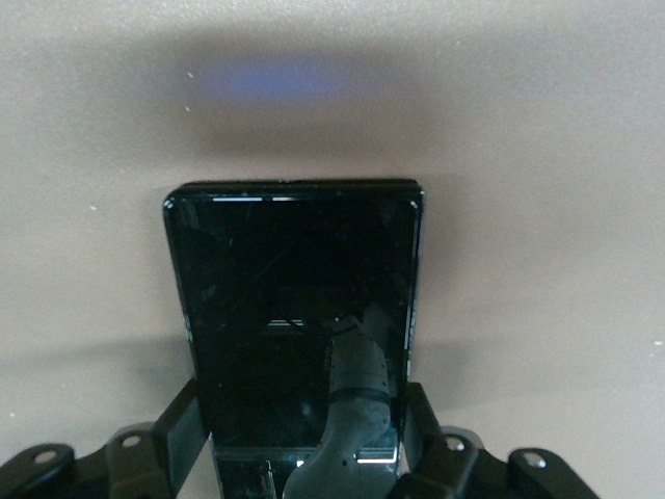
Input: Which object has the greater depth, the surface at x=288, y=409 or the surface at x=102, y=203?
Output: the surface at x=288, y=409
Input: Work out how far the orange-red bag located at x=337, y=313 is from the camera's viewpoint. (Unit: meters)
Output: I can't see the orange-red bag here.
Input: Measure how far the surface at x=136, y=452 and the phone located at x=296, y=301 are from each other. (Unit: meters)
Output: approx. 0.058 m
